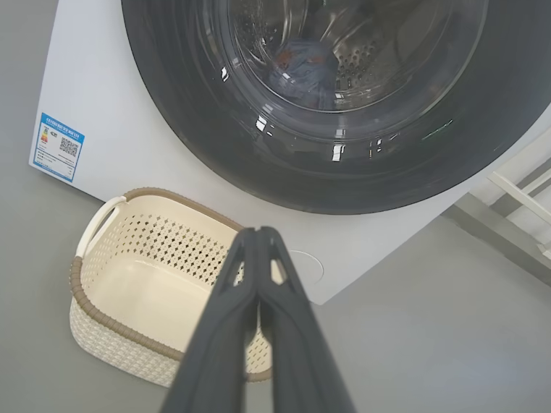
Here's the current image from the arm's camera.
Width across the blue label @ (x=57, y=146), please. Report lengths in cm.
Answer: 7.1 centimetres
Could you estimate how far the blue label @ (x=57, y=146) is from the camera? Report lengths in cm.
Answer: 53.7 centimetres
